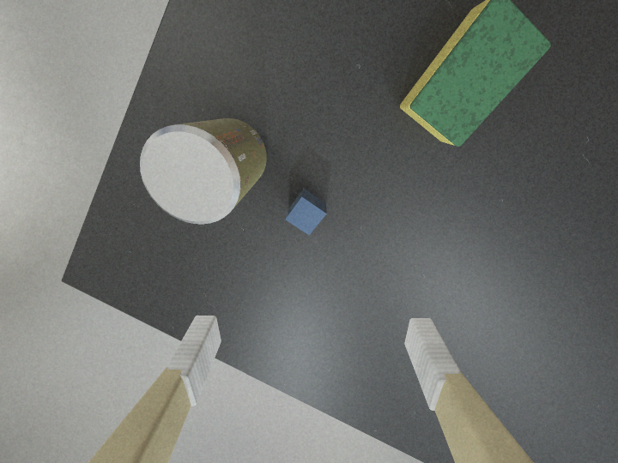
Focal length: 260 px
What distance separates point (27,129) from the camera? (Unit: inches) 44.1
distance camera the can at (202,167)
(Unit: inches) 7.2
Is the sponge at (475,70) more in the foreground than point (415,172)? Yes
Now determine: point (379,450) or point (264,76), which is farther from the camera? point (379,450)
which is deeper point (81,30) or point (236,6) point (81,30)
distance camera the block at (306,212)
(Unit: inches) 10.9
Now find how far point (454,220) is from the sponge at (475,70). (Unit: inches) 6.3
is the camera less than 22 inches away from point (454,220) Yes
